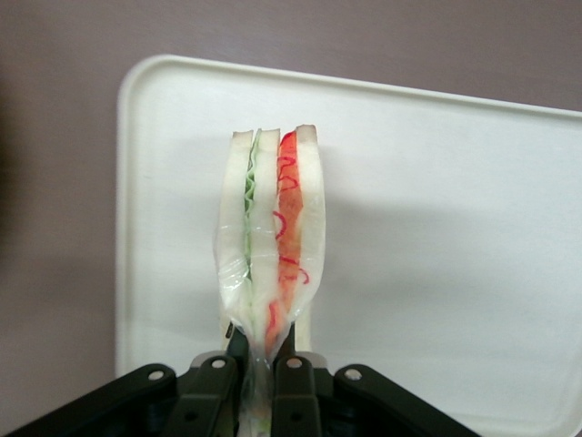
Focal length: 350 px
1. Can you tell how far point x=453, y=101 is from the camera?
around 23.6 centimetres
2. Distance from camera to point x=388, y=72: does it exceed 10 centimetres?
yes
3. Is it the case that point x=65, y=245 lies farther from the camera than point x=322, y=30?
yes
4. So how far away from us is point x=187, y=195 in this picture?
around 25.2 centimetres
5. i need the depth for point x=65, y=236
around 26.0 centimetres
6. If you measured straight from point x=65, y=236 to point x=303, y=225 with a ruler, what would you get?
around 21.1 centimetres
